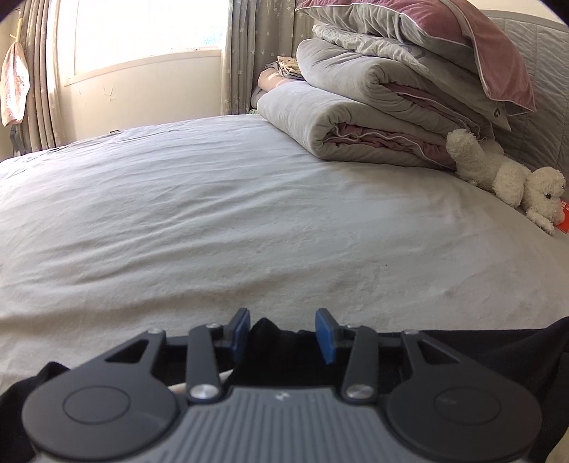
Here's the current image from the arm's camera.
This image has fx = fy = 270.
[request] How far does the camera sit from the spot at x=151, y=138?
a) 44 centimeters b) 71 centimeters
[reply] b) 71 centimeters
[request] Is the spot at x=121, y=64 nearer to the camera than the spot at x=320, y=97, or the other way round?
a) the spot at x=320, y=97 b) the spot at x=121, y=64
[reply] a) the spot at x=320, y=97
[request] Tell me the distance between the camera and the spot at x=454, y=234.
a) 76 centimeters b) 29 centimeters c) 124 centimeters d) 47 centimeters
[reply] b) 29 centimeters
